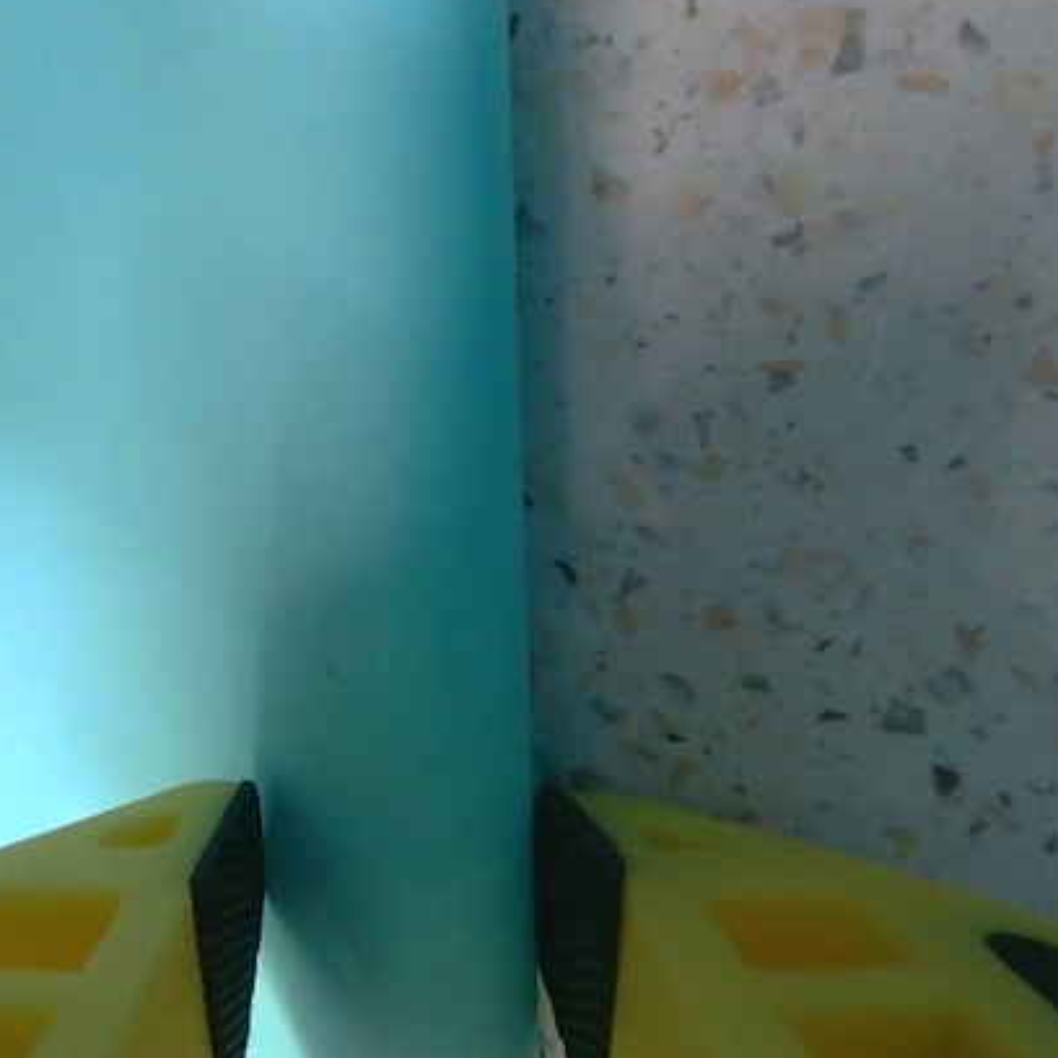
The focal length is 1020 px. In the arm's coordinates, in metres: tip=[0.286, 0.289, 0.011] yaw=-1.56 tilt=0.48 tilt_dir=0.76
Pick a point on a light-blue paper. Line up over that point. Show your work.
Light-blue paper: pixel (133, 133)
Going straight down, the gripper lands at: (408, 830)
Error right in the picture ~ -0.027 m
Error up in the picture ~ 0.064 m
Picture right, in the arm's axes = (cos(yaw), sin(yaw)) = (cos(-1.56), sin(-1.56)) = (0.011, -1.000)
Picture up, in the arm's axes = (-sin(yaw), cos(yaw)) = (1.000, 0.011)
Move = error right * picture right + error up * picture up = -0.027 * (0.011, -1.000) + 0.064 * (1.000, 0.011) = (0.064, 0.028) m
Target = tip + move = (0.286, 0.289) + (0.064, 0.028) = (0.350, 0.317) m
Length of the move = sqrt(0.064**2 + 0.028**2) = 0.070 m
Lined up already (within 0.02 m)? 0.070 >= 0.02, so no
